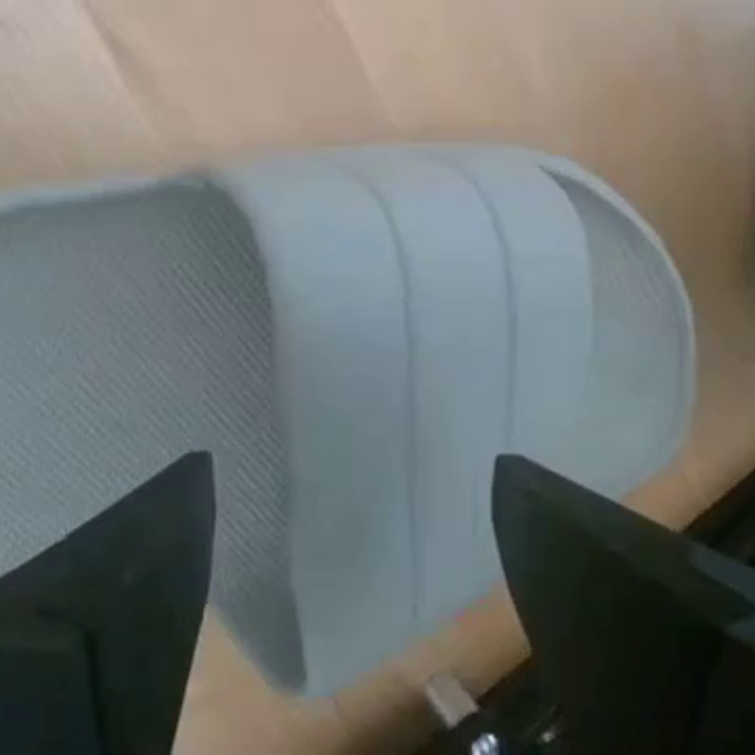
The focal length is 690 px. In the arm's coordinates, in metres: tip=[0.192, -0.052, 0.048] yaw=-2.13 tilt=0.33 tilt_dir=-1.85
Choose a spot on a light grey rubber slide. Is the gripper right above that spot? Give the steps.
Light grey rubber slide: at (368, 315)
Spot straight below the gripper: (341, 466)
Gap right in the image: about 0.003 m
Gap up in the image: about 0.027 m
Image right, in the arm's axes = (cos(yaw), sin(yaw)) = (cos(-2.13), sin(-2.13)) = (-0.531, -0.848)
Image up, in the arm's axes = (-sin(yaw), cos(yaw)) = (0.848, -0.531)
Move = gap right * image right + gap up * image up = 0.003 * (-0.531, -0.848) + 0.027 * (0.848, -0.531) = (0.021, -0.017) m
New position = tip + move = (0.192, -0.052) + (0.021, -0.017) = (0.213, -0.069) m
Distance to move = sqrt(0.021^2 + (-0.017)^2) = 0.027 m
Lined up (within 0.02 m)? 0.027 >= 0.02, so no
